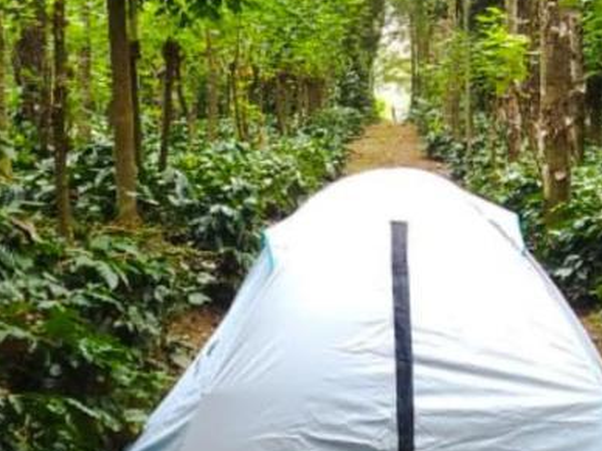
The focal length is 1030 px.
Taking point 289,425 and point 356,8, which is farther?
point 356,8

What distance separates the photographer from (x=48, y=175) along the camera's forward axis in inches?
369

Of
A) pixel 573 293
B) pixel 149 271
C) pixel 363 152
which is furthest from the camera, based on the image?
pixel 363 152

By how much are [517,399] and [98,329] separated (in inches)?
106

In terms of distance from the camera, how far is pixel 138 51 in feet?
44.7

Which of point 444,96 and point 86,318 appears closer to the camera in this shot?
point 86,318

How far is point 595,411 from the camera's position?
14.6 ft

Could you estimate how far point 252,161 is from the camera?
13179 millimetres

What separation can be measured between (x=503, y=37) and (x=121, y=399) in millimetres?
9543

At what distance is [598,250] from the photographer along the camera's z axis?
899 centimetres

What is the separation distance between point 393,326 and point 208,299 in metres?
4.49

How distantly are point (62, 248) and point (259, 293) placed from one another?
5.44 ft

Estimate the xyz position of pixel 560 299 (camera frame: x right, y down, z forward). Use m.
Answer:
(1.34, 0.38, 5.19)

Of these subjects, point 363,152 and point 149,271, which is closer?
point 149,271

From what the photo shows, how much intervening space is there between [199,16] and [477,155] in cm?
1175

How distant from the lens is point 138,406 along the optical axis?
528cm

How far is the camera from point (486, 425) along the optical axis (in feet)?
14.5

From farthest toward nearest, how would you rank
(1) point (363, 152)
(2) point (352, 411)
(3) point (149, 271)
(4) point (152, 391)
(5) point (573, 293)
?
(1) point (363, 152) → (5) point (573, 293) → (3) point (149, 271) → (4) point (152, 391) → (2) point (352, 411)

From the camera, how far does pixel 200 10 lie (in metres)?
8.60

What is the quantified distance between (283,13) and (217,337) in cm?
1171

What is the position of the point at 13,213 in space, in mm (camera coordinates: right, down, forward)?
(-1870, -92, 6929)

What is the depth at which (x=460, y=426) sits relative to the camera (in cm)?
441

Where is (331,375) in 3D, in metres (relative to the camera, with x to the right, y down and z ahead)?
(0.14, 0.65, 4.50)
